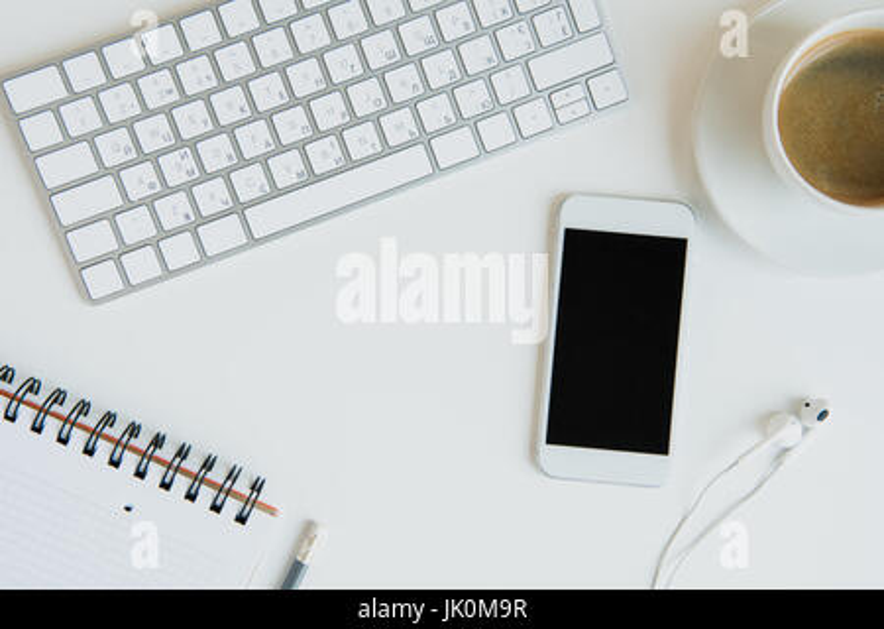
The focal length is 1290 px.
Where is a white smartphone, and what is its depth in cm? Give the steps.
Position in the image: (615, 339)
Opposite edges: (602, 480), (627, 199)
Span in the image = sqrt((627 - 602)^2 + (480 - 199)^2) = 282 px
Physical span ≈ 13.8 cm
Distance = focal length * physical span / span in the image = 1290 * 13.8 / 282 = 63.1 cm
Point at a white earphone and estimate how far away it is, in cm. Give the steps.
Position in the image: (774, 439)
Opposite edges: (653, 586), (822, 400)
Span in the image = sqrt((822 - 653)^2 + (586 - 400)^2) = 251 px
Physical span ≈ 12.3 cm
Distance = focal length * physical span / span in the image = 1290 * 12.3 / 251 = 63.2 cm
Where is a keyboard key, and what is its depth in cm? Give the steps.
Position in the image: (338, 191)
Opposite edges: (250, 225), (429, 160)
Span in the image = sqrt((429 - 250)^2 + (225 - 160)^2) = 190 px
Physical span ≈ 9.1 cm
Distance = focal length * physical span / span in the image = 1290 * 9.1 / 190 = 61.8 cm
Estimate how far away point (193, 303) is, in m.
0.629
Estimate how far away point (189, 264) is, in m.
0.613
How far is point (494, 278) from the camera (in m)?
0.635
